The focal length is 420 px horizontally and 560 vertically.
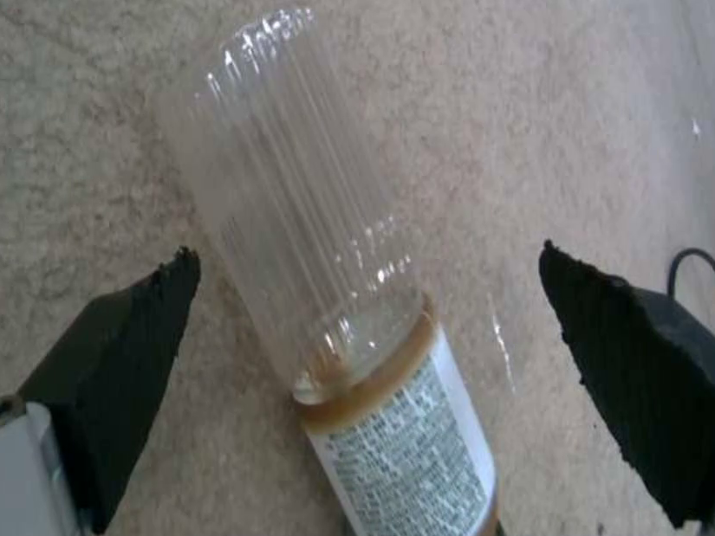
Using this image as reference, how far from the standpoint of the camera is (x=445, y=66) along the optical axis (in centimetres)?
25.3

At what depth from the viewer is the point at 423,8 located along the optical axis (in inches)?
9.70

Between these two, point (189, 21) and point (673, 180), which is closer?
point (189, 21)

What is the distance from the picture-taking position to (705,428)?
75 millimetres

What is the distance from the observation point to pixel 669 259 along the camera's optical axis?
1.639ft

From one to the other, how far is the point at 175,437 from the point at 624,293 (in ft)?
0.406

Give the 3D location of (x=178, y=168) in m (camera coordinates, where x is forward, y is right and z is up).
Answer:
(0.137, -0.059, 0.025)

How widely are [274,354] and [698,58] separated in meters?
0.982

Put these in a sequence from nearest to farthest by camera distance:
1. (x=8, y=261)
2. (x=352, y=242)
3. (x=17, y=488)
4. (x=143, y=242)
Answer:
1. (x=17, y=488)
2. (x=8, y=261)
3. (x=143, y=242)
4. (x=352, y=242)

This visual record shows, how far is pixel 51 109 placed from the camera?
4.53 inches

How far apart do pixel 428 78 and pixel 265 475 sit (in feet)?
0.594

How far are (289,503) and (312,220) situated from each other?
0.264 ft

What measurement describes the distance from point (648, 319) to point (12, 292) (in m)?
0.149

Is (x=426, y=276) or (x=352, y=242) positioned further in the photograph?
(x=426, y=276)

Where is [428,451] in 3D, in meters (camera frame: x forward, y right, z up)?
(0.130, 0.022, -0.042)

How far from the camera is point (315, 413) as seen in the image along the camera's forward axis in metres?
0.133

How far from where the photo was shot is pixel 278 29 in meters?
0.170

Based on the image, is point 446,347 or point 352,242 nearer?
point 446,347

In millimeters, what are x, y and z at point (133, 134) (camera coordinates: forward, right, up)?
(129, -71, 32)

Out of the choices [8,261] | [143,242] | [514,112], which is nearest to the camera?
[8,261]

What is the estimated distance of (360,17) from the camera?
20.9cm

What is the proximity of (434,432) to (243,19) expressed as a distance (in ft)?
0.437

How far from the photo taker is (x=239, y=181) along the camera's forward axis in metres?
0.150
